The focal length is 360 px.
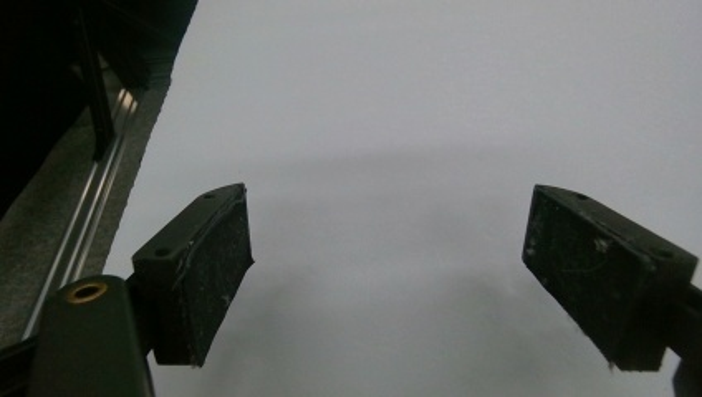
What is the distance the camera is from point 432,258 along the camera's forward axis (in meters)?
0.132

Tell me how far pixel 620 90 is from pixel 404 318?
0.148m

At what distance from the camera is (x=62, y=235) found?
2.891 feet

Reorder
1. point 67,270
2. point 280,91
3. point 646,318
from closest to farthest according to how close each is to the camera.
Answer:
point 646,318 → point 280,91 → point 67,270

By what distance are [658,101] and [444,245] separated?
0.402 feet

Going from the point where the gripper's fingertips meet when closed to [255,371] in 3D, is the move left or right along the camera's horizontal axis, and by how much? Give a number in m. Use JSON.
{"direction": "left", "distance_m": 0.041}

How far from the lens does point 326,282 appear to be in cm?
13.1

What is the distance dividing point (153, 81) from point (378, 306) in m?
1.251

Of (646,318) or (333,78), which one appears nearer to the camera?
(646,318)

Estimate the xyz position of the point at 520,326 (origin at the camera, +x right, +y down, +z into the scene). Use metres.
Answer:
(0.055, 0.042, 0.117)

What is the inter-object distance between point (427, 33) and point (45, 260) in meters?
1.037

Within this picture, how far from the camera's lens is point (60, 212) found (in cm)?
91.7

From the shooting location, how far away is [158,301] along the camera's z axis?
0.218 feet

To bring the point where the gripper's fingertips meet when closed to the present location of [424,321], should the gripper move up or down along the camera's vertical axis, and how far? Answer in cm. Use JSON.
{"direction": "down", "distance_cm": 3.9}

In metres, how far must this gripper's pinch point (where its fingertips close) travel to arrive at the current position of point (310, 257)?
0.042

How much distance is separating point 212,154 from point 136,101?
3.769 ft

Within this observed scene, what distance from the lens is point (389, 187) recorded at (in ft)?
0.494

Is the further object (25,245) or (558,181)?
(25,245)

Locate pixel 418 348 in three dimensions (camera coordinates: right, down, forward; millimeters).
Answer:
(22, 48, 116)

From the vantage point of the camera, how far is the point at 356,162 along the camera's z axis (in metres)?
0.160

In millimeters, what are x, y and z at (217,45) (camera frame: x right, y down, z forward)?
(-81, -93, 217)

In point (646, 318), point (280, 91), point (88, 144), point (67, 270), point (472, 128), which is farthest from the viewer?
point (88, 144)

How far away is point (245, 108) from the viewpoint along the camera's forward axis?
0.186m

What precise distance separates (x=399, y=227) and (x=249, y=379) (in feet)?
0.245

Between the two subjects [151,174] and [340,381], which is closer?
[340,381]

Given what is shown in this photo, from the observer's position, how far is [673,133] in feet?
0.493

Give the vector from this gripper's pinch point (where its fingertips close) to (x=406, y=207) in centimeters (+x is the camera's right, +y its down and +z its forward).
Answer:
(1.2, 0.2, 3.4)
